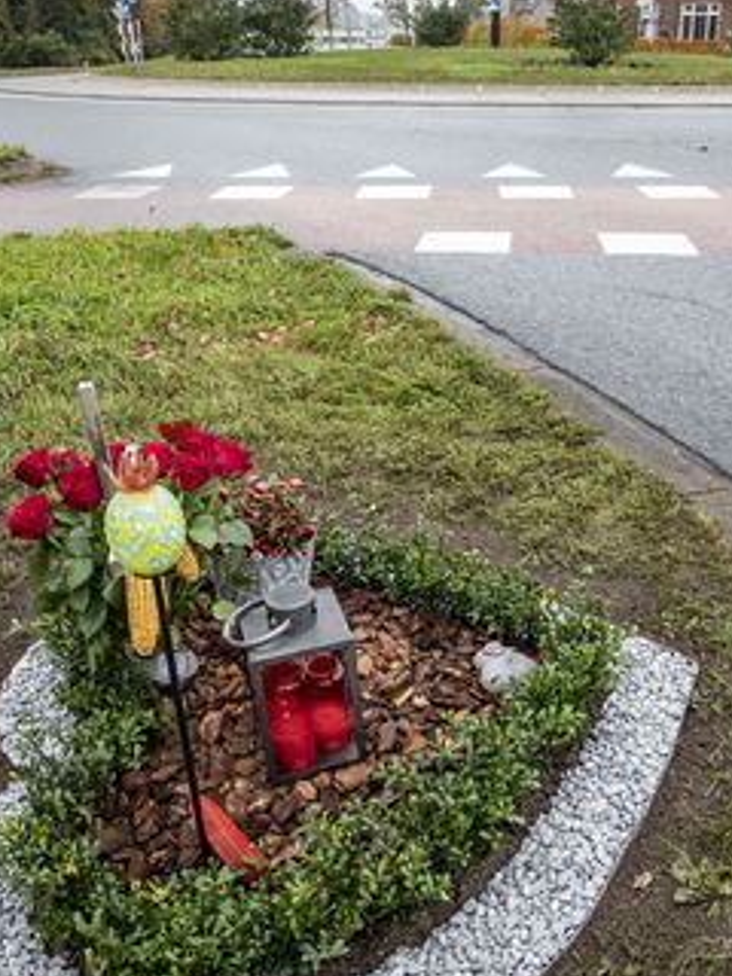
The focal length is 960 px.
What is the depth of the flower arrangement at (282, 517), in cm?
266.2
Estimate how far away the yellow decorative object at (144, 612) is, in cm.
236.5
